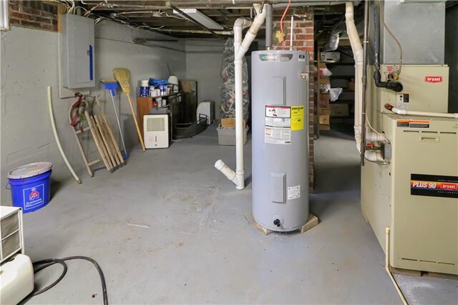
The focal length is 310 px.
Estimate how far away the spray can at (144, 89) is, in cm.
602.0
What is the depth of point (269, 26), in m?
2.582
